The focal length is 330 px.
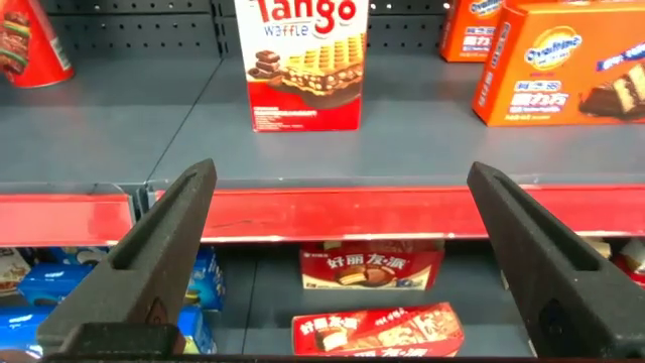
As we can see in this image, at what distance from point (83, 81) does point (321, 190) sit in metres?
0.36

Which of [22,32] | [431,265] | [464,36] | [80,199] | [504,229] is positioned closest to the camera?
[504,229]

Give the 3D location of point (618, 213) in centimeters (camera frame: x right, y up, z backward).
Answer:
(22.4, -2.4, -24.5)

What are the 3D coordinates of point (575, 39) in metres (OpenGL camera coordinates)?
(0.201, 0.111, -0.257)

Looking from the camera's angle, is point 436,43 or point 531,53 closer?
point 531,53

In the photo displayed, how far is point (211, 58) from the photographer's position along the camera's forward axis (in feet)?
1.56

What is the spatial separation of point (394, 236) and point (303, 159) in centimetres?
9.3

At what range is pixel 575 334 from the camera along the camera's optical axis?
0.07 meters

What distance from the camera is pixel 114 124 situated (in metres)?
0.32

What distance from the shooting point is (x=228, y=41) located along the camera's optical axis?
469 millimetres

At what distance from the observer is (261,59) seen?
0.857 ft

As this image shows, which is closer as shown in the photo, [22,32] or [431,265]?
[22,32]

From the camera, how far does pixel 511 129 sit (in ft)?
0.99

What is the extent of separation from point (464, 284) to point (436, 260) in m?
0.11

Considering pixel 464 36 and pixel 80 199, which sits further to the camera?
pixel 464 36

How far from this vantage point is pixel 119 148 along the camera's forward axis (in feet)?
0.93

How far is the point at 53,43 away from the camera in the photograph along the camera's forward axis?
0.38m

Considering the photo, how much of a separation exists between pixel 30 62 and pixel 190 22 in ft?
0.63

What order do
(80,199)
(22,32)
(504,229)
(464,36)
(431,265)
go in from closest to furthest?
(504,229) → (80,199) → (22,32) → (464,36) → (431,265)

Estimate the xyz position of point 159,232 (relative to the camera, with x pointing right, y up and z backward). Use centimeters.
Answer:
(-4.2, -1.3, -8.5)

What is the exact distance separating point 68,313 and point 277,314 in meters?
0.56

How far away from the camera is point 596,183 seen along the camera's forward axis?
0.792 ft

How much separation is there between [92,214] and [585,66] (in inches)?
16.21
